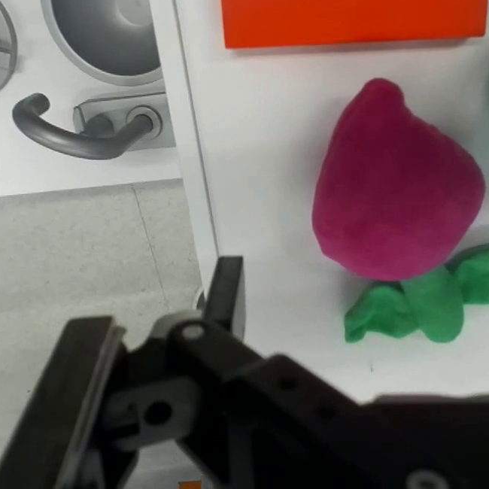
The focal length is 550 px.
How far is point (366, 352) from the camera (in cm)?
25.2
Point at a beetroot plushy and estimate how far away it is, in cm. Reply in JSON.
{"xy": [399, 196], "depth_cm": 18.5}
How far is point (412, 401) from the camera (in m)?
0.10
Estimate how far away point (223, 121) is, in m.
0.22
